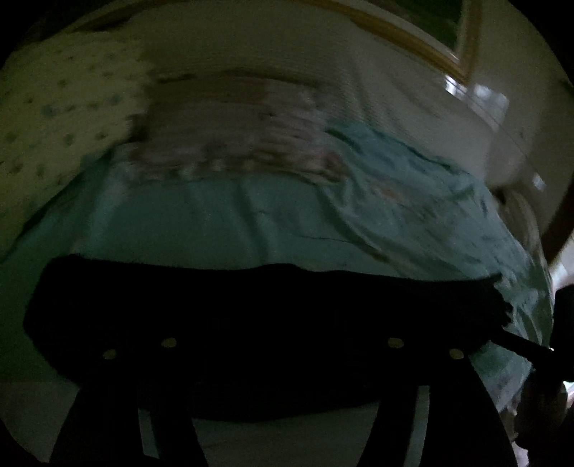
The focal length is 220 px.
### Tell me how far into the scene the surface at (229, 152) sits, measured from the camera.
38.5 cm

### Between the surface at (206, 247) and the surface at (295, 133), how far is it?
29.4 cm

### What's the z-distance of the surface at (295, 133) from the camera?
40.9 cm

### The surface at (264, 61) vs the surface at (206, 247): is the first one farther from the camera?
Yes

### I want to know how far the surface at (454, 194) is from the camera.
53.5 cm

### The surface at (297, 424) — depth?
14.4 cm

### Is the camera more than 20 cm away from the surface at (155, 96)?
Yes

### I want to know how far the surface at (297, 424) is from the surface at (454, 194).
73.2 cm

